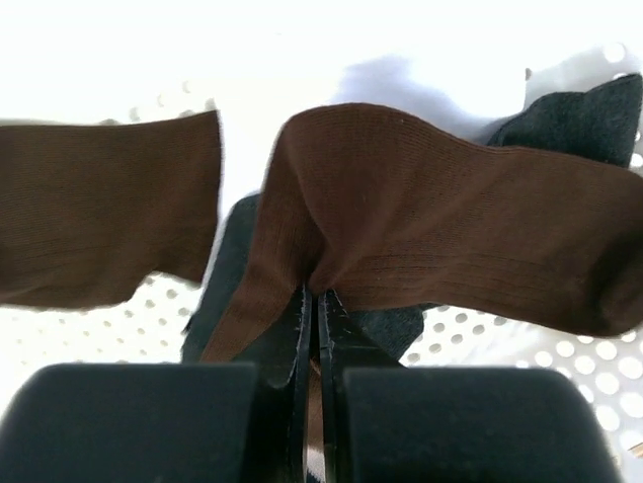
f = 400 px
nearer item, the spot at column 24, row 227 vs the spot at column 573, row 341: The spot at column 24, row 227.
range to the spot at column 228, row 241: 15.5 centimeters.
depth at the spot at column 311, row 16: 13.2 centimeters.
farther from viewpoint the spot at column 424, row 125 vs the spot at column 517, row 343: The spot at column 517, row 343.
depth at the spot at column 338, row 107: 12.3 centimeters.
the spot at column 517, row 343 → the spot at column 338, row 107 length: 15.2 centimeters.
